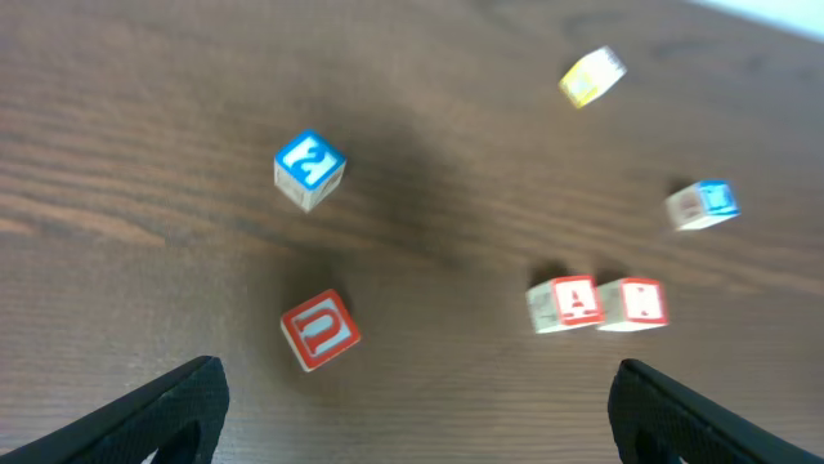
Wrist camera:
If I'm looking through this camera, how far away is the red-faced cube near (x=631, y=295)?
about 271 millimetres
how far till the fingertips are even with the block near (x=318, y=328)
about 95 millimetres
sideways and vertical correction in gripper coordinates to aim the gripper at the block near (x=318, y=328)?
left by 47 millimetres, then down by 62 millimetres
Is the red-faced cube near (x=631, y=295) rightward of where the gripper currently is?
yes
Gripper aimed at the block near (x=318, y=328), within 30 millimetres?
no
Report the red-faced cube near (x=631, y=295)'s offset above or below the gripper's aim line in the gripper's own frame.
down by 84 millimetres
